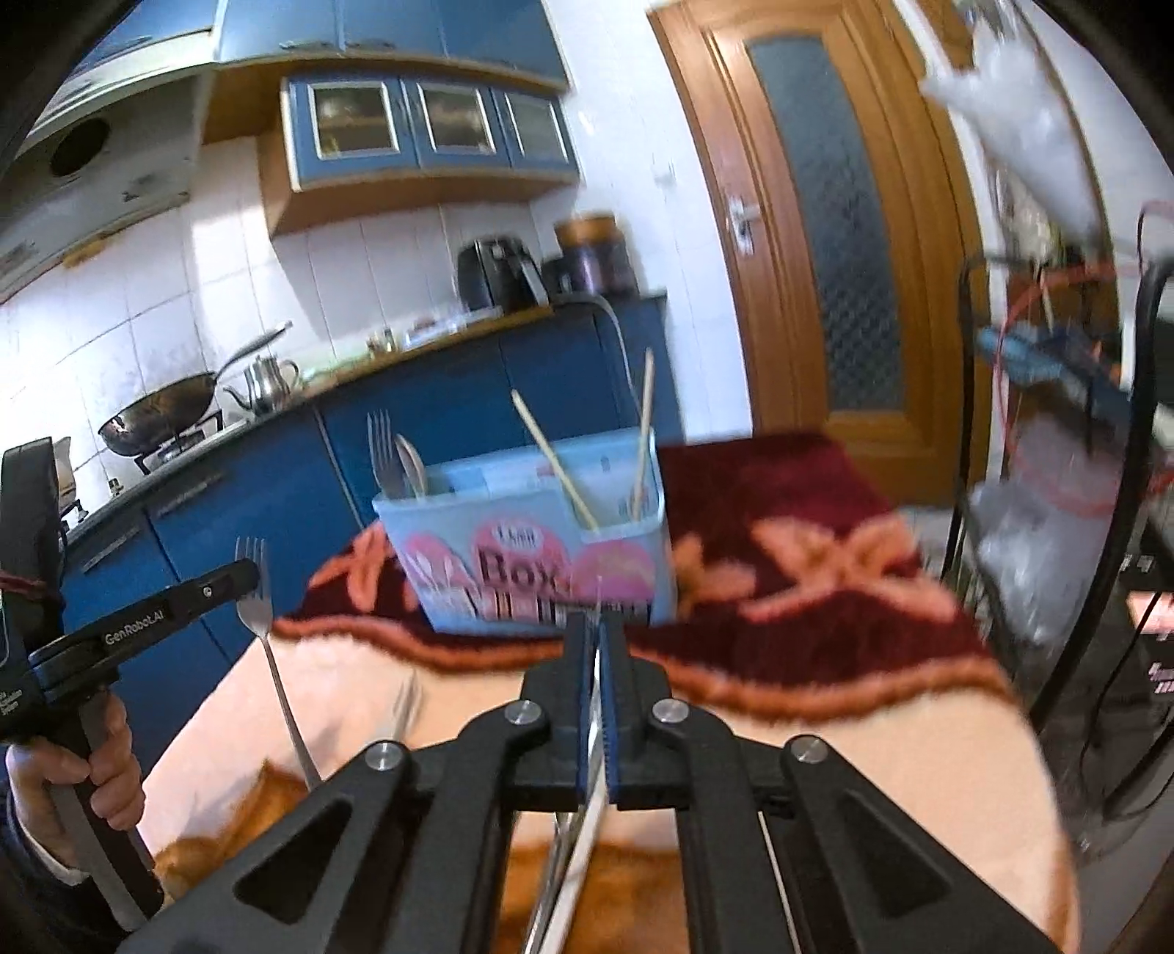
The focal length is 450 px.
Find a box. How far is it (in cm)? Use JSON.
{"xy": [495, 551], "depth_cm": 27.1}
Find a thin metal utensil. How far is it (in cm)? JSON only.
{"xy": [381, 472], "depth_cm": 30.4}
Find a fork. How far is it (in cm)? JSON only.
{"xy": [254, 607], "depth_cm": 18.8}
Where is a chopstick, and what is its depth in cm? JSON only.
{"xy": [637, 498], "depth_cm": 29.4}
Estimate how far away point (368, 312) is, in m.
1.197
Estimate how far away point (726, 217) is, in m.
1.142
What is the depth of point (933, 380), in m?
1.024
